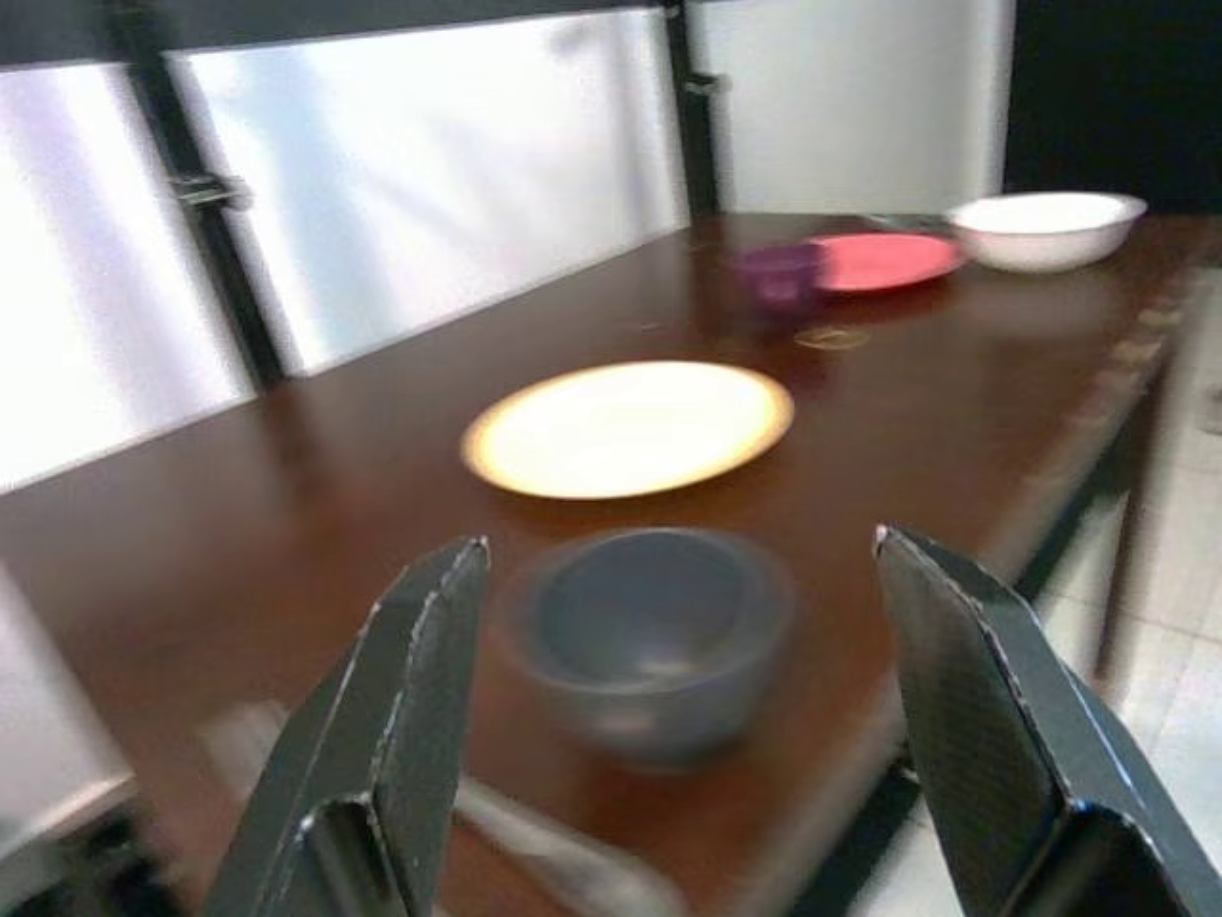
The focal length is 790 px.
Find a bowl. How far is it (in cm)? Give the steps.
Pixel: (646, 631)
Endpoints: (530, 579), (765, 686)
Apparent size = sqrt((765 - 530)^2 + (686 - 579)^2) = 258 px
Actual size ≈ 9.4 cm
Depth = focal length * actual size / apparent size = 790 * 9.4 / 258 = 28.8 cm
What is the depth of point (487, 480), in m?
0.507
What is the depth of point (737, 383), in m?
0.553
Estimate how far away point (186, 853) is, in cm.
28.7
